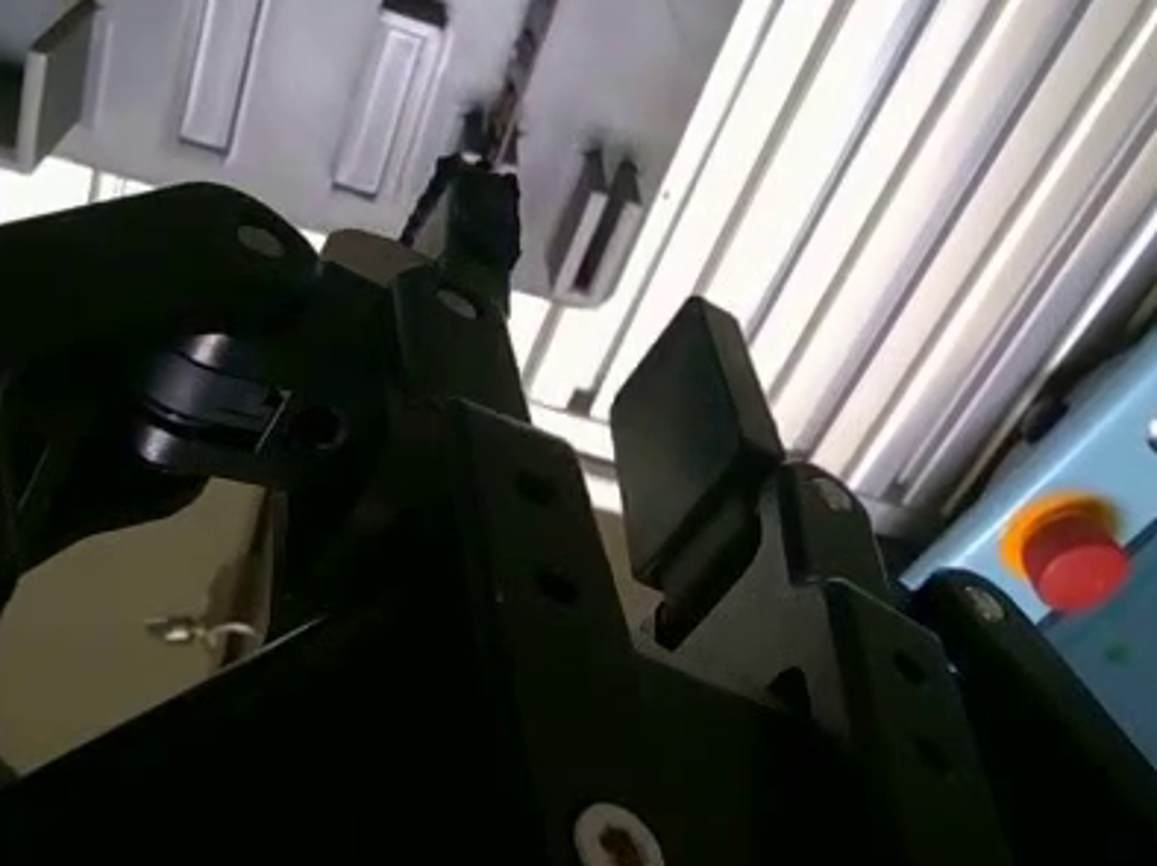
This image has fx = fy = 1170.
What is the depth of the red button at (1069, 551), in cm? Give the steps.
Physical size ≈ 3.1 cm
Endpoints: (1054, 520), (1097, 607)
Apparent size = √((1097 − 1054)² + (607 − 520)²) = 97 px
Depth = focal length × physical size / apparent size = 1170 × 3.1 / 97 = 37.4 cm
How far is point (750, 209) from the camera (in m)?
0.347
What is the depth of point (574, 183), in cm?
33.1
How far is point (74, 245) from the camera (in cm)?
9.5
